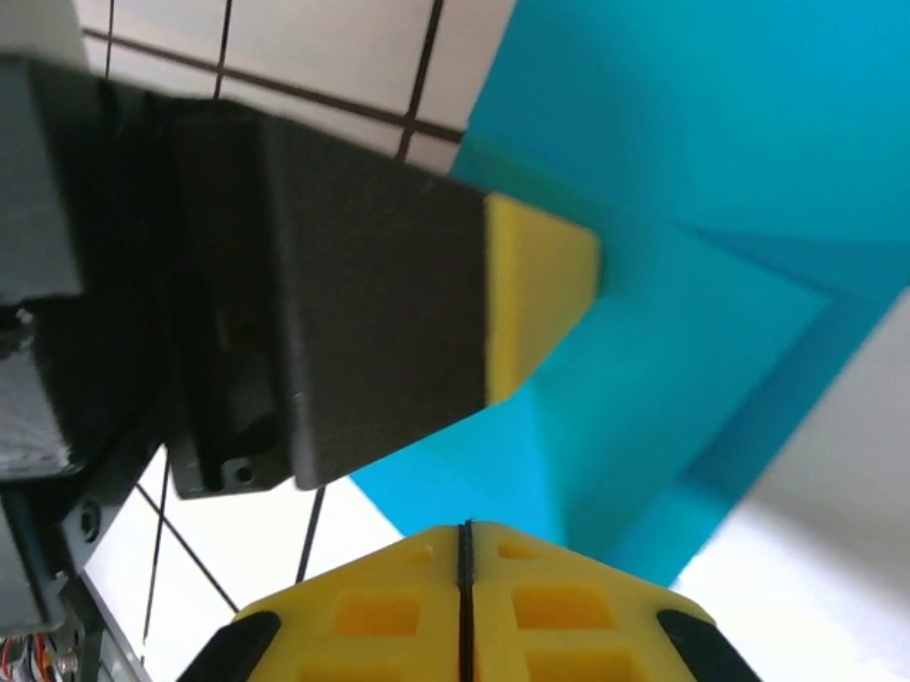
The paper at (697, 185) — left of the gripper or not? (Y/N)
Answer:
N.
How far back from the lens is the paper at (697, 185) (cm)?
Answer:
10.7 cm.
